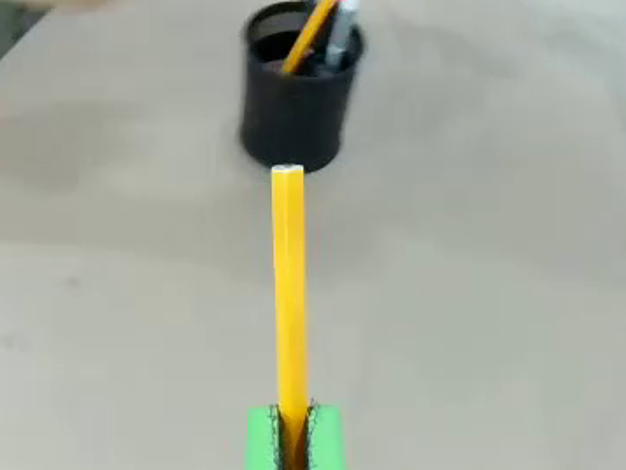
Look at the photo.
Prompt: Of point x=486, y=395 and point x=423, y=78, which one is farther from the camera?
A. point x=423, y=78
B. point x=486, y=395
Response: A

Prompt: Is it point x=518, y=134 or point x=311, y=288 that's farther from the camera?
A. point x=518, y=134
B. point x=311, y=288
Response: A

Prompt: If you stretched a string from point x=518, y=134 straight to point x=486, y=395, how long would it be?
A. 23.6 cm
B. 12.4 cm
C. 6.5 cm
Response: A

Prompt: what depth is point x=267, y=11 at
A. 42.4 cm
B. 83.7 cm
Response: A

Prompt: Please report the distance between the lens and point x=90, y=151.
A. 20.9 cm
B. 45.9 cm
Response: B

Prompt: What is the true 3D distance from point x=611, y=404 to point x=267, y=11?
A. 17.5 cm
B. 52.2 cm
C. 36.3 cm
D. 25.2 cm
Response: C

Prompt: Estimate how far point x=90, y=151 lies from point x=423, y=78 in the physical scene.
A. 53.9 cm
B. 28.7 cm
Response: B

